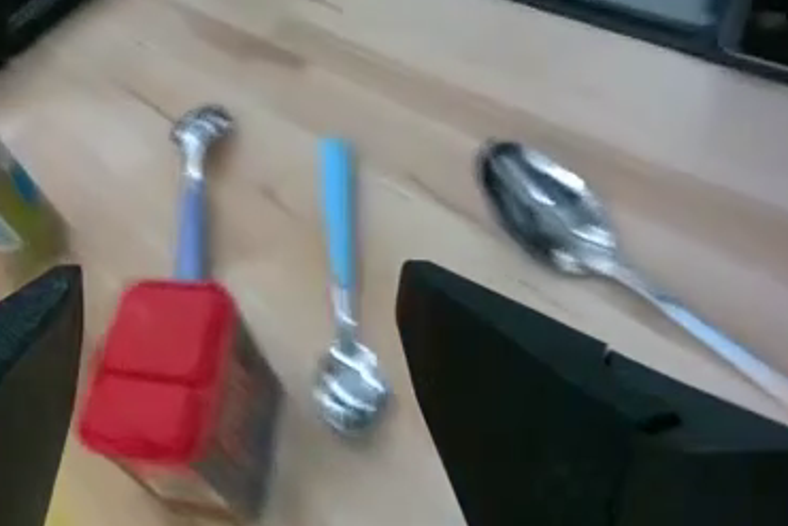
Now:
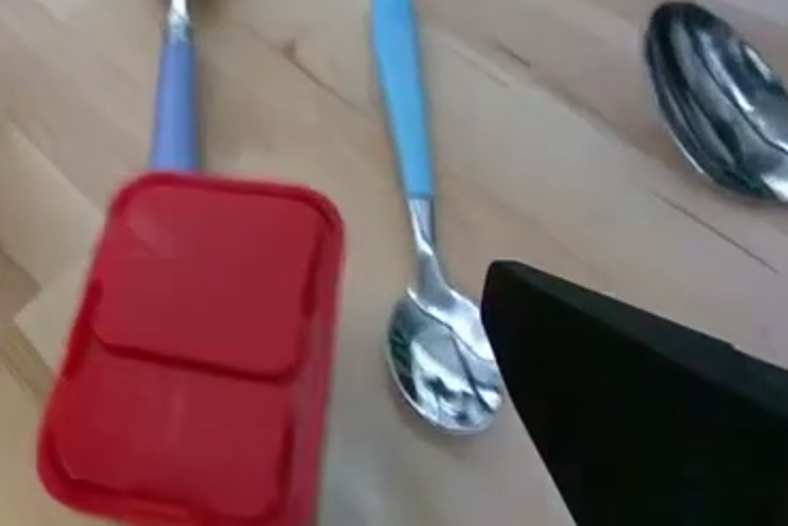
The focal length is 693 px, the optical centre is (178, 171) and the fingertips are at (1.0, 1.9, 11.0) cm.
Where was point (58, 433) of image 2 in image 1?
[89, 415]
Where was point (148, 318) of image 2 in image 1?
[133, 355]
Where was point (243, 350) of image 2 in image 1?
[177, 369]
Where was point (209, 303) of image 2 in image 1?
[163, 346]
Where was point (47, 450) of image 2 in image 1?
[83, 423]
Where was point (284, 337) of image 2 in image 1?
[196, 362]
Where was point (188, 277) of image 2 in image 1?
[154, 334]
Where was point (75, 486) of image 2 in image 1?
[94, 438]
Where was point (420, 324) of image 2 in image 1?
[337, 370]
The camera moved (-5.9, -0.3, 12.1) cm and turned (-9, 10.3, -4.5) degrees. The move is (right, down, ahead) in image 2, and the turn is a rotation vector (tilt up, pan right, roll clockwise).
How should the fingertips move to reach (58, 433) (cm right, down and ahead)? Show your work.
In image 1: (89, 415)
Lens distortion: small
With the camera's turn undone = (89, 415) rotated by (9, -10.3, 4.5) degrees = (-51, 293)
Disparity in y = 293 − 433 = -140 px
Pixels from centre = 293 − 171 = 122 px
Depth = (focal length × move down − pixels from centre × move ahead) ÷ disparity = (693 × (-0.3) − 122 × 12.1) ÷ (-140) = (-207.9 − 1476.2) ÷ (-140) = -1684.1 ÷ (-140) = 12.0 cm
Right of the camera = (x − centre x) × depth ÷ focal length = (58 − 178) × 12.0 ÷ 693 = -2.1 cm
Down from the camera = (y − centre y) × depth ÷ focal length = (433 − 171) × 12.0 ÷ 693 = 4.5 cm
From the fingertips = (right, down, depth) − fingertips = (-2.1, 4.5, 12.0) − (1.0, 1.9, 11.0) = (-3.1, 2.6, 1.0) cm
Between the fingers? no
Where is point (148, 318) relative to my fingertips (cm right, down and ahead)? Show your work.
In image 1: (133, 355)
Lens distortion: small
With the camera's turn undone = (133, 355) rotated by (9, -10.3, 4.5) degrees = (-2, 237)
Disparity in x = -2 − 148 = -150 px
Pixels from centre = -2 − 178 = -180 px
Depth = (focal length × move right − pixels from centre × move ahead) ÷ disparity = (693 × (-5.9) − (-180) × 12.1) ÷ (-150) = (-4088.7 − (-2178)) ÷ (-150) = -1910.7 ÷ (-150) = 12.7 cm
Right of the camera = (x − centre x) × depth ÷ focal length = (148 − 178) × 12.7 ÷ 693 = -0.5 cm
Down from the camera = (y − centre y) × depth ÷ focal length = (318 − 171) × 12.7 ÷ 693 = 2.7 cm
From the fingertips = (right, down, depth) − fingertips = (-0.5, 2.7, 12.7) − (1.0, 1.9, 11.0) = (-1.5, 0.8, 1.7) cm
Between the fingers? maybe
